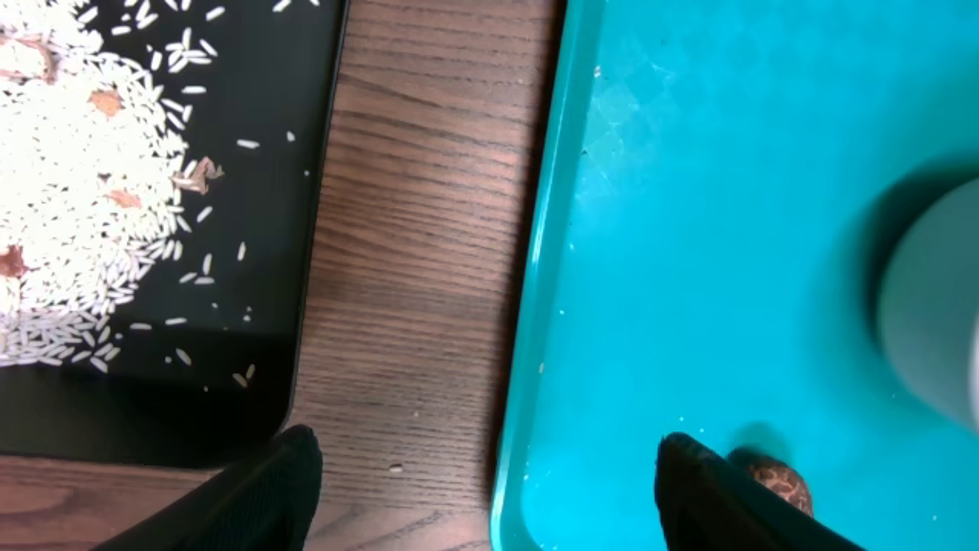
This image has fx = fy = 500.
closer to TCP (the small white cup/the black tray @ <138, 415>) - The black tray.
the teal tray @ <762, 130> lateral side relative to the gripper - Right.
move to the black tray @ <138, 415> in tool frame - Left: 120 millimeters / down: 44 millimeters / forward: 59 millimeters.
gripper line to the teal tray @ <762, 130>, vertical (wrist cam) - Up: 39 millimeters.
